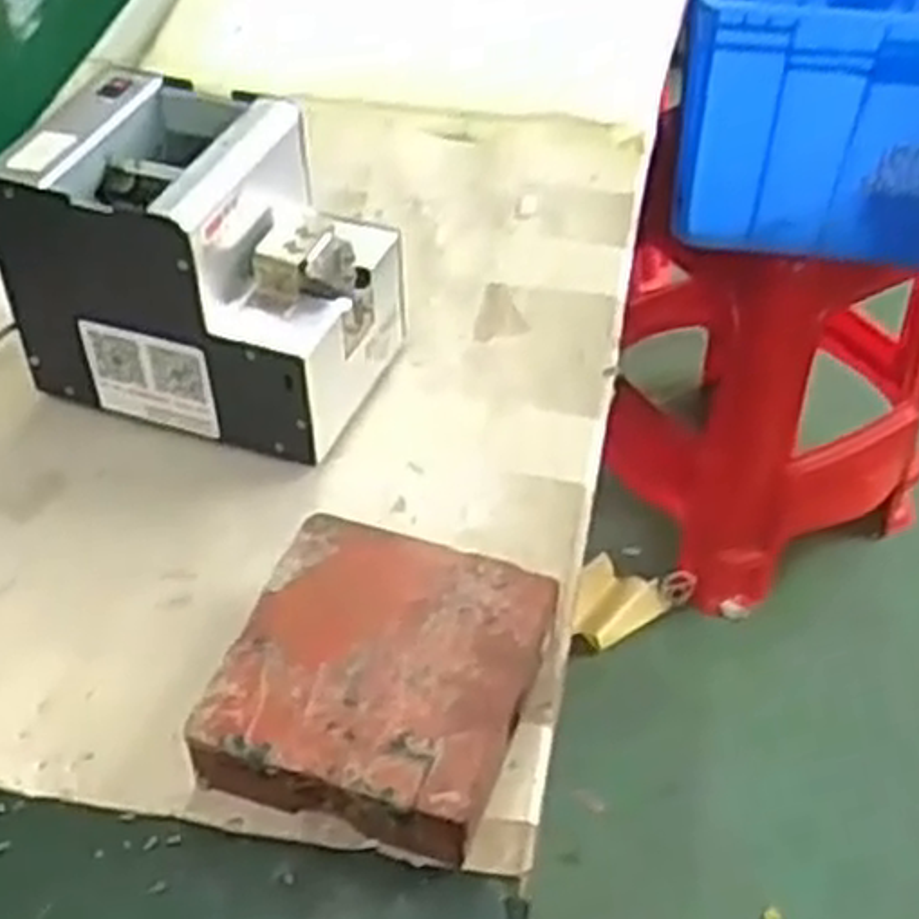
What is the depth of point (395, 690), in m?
0.578
